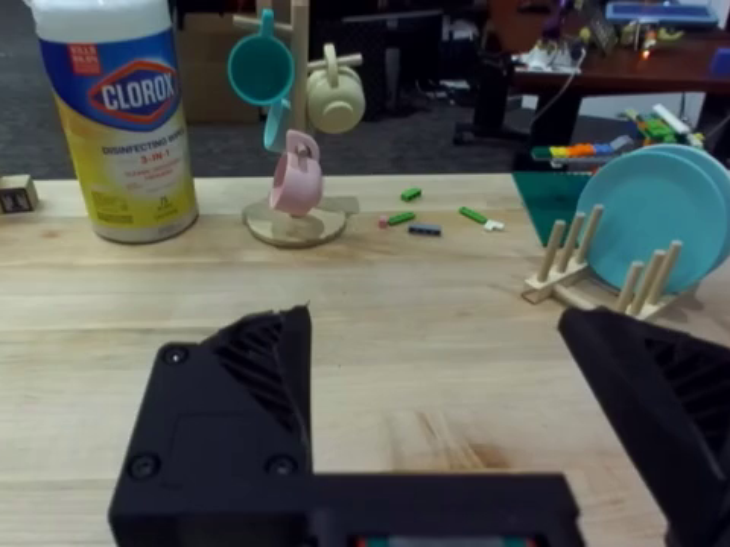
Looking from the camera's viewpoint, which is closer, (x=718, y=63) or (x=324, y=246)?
(x=324, y=246)

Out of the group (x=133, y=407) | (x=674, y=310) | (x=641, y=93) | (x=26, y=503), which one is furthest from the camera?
(x=641, y=93)

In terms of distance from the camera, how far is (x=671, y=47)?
1.61 m

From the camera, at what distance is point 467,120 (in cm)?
332.9

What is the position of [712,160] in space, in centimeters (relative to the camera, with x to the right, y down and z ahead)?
(25.3, -8.3, 43.2)

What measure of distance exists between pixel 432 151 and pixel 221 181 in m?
2.43

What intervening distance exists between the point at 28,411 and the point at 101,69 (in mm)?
269

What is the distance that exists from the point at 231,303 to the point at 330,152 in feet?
8.32

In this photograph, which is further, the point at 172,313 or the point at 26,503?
the point at 172,313

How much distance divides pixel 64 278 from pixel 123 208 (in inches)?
3.26

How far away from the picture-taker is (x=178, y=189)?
20.50 inches

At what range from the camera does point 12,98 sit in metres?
3.51

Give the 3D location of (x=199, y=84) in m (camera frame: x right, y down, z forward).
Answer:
(-0.940, -1.078, 3.089)

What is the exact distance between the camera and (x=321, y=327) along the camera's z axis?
44.2 centimetres

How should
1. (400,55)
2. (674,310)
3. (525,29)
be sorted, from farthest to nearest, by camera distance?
1. (400,55)
2. (525,29)
3. (674,310)

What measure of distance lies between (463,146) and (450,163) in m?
0.22

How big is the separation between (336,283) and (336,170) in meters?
2.30

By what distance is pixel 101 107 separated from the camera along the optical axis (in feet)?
1.46

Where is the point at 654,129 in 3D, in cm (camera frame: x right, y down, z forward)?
(26.7, -13.3, 54.4)

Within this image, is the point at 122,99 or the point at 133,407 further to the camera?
the point at 122,99

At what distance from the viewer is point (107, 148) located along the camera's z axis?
46.6 cm

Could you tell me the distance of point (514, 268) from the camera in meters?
0.52

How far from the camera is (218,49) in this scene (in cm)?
299.1
